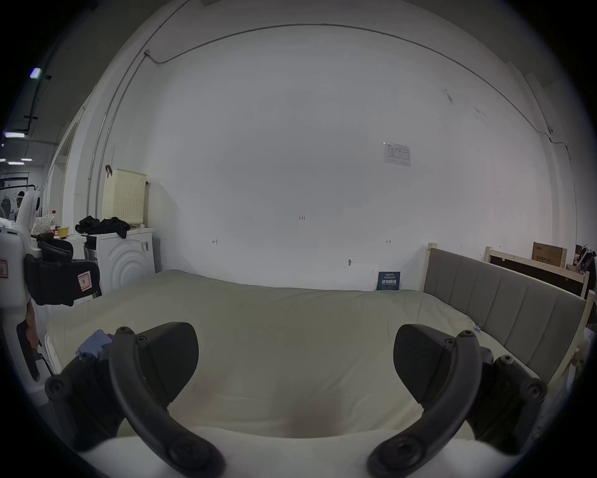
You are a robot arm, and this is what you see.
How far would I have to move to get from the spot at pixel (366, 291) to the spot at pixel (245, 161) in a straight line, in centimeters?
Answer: Looks like 122.8 cm.
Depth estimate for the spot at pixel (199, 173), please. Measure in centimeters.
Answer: It's roughly 118.9 cm from the lens.
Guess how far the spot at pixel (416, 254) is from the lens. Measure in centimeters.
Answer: 111.7 cm.
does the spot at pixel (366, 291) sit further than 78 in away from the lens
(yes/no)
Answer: No.
